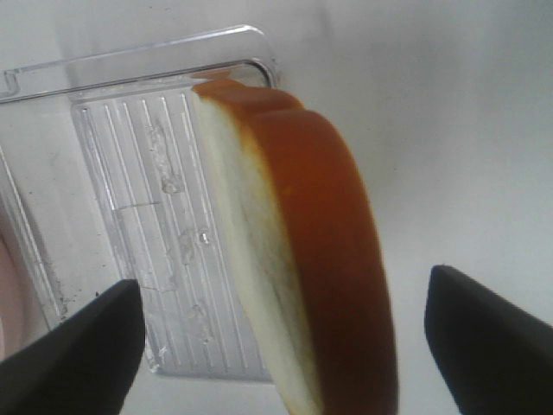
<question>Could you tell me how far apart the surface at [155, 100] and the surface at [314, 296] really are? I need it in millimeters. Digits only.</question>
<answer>171</answer>
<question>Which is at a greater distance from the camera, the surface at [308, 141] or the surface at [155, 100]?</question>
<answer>surface at [155, 100]</answer>
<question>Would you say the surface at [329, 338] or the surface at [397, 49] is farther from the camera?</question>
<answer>surface at [397, 49]</answer>
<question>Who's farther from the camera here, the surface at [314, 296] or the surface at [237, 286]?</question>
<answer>surface at [237, 286]</answer>
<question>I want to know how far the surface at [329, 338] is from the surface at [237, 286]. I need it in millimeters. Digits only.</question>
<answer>166</answer>
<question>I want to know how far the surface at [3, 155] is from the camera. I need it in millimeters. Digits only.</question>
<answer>256</answer>
